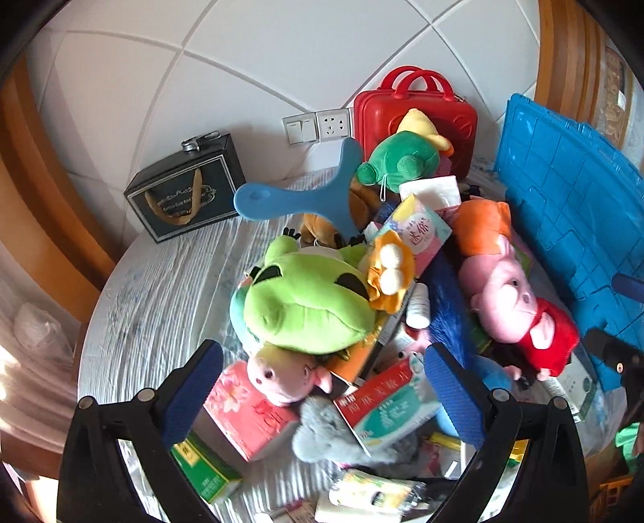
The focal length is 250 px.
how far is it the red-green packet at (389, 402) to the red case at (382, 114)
approx. 48.6cm

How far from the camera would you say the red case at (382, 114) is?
approx. 40.7cm

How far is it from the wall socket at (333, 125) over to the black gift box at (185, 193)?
approx. 39.5cm

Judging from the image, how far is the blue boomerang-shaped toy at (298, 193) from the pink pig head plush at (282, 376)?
approx. 24.7cm

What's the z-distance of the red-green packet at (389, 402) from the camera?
approx. 22.3cm

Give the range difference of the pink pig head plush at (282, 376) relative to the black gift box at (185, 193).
approx. -25.2cm

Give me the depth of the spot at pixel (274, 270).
approx. 23.7cm

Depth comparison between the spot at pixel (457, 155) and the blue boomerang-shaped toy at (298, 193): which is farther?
the spot at pixel (457, 155)

